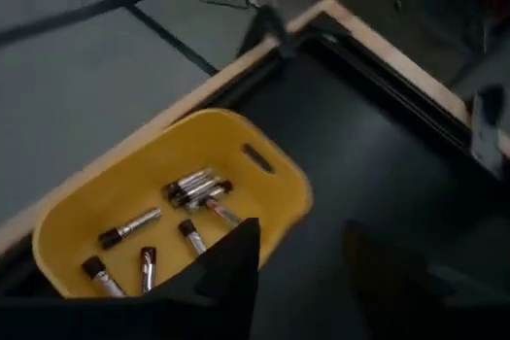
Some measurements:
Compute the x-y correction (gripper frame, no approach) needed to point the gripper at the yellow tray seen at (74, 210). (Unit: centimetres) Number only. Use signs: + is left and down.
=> [12.1, 2.2]
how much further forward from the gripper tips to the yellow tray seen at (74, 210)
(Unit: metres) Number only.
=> 0.062
